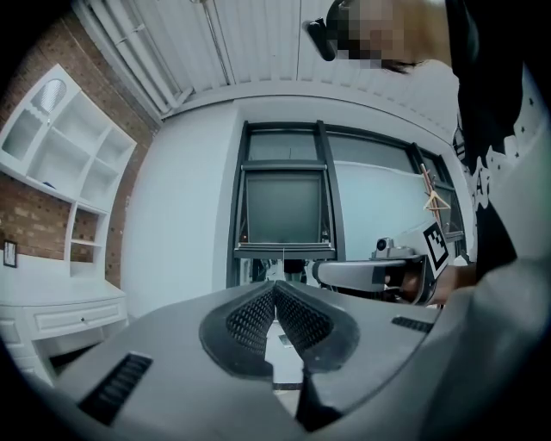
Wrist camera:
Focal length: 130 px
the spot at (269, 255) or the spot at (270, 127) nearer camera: The spot at (269, 255)
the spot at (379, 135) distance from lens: 1.373 m
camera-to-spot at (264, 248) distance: 1.043 m
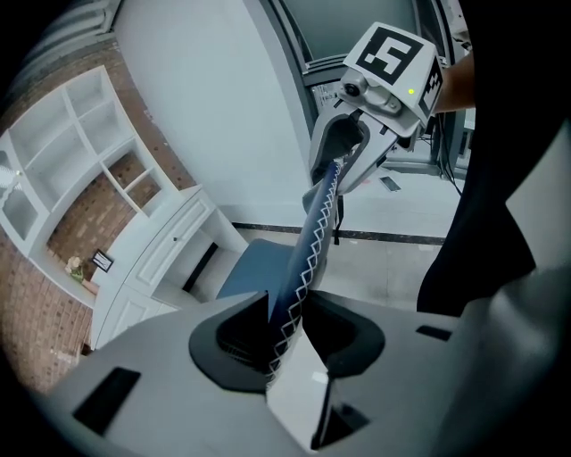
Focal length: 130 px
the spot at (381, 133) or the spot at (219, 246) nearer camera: The spot at (381, 133)
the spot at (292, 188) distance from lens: 0.851 m
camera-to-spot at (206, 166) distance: 0.969 m
